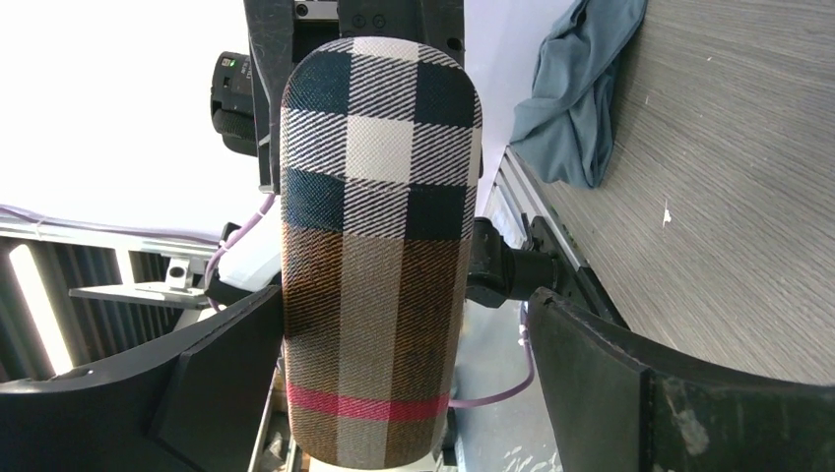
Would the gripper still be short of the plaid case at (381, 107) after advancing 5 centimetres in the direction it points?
Nope
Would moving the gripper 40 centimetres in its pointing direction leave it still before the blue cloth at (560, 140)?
Nope
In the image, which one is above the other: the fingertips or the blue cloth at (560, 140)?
The blue cloth at (560, 140)
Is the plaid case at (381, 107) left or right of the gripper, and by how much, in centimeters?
0.5 left
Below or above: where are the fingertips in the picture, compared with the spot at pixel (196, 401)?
Above
